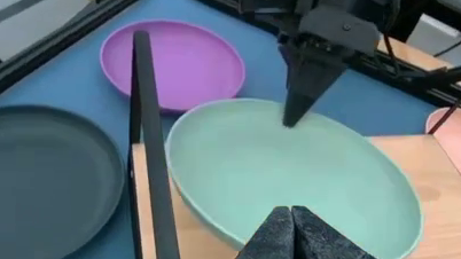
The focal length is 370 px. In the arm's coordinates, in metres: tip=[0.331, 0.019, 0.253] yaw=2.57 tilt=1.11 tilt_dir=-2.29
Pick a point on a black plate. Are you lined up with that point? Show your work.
Black plate: pixel (6, 181)
Going straight down, the gripper lands: below the image
Error right in the image ≈ -0.198 m
Error up in the image ≈ 0.167 m
Image right, in the arm's axes = (cos(yaw), sin(yaw)) = (cos(2.57), sin(2.57)) = (-0.841, 0.541)
Image up, in the arm's axes = (-sin(yaw), cos(yaw)) = (-0.541, -0.841)
Move = error right * image right + error up * image up = -0.198 * (-0.841, 0.541) + 0.167 * (-0.541, -0.841) = (0.076, -0.248) m
New position = tip + move = (0.331, 0.019) + (0.076, -0.248) = (0.407, -0.229) m
Length of the move = sqrt(0.076^2 + (-0.248)^2) = 0.259 m
Lined up (within 0.02 m)? 0.259 >= 0.02, so no
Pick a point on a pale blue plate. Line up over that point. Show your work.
Pale blue plate: pixel (250, 165)
Going straight down, the gripper lands: below the image
Error right in the image ≈ 0.023 m
Error up in the image ≈ 0.149 m
Image right, in the arm's axes = (cos(yaw), sin(yaw)) = (cos(2.57), sin(2.57)) = (-0.841, 0.541)
Image up, in the arm's axes = (-sin(yaw), cos(yaw)) = (-0.541, -0.841)
Move = error right * image right + error up * image up = 0.023 * (-0.841, 0.541) + 0.149 * (-0.541, -0.841) = (-0.100, -0.113) m
New position = tip + move = (0.331, 0.019) + (-0.100, -0.113) = (0.231, -0.094) m
Length of the move = sqrt((-0.100)^2 + (-0.113)^2) = 0.151 m
Lined up before the move (within 0.02 m)? 0.151 >= 0.02, so no
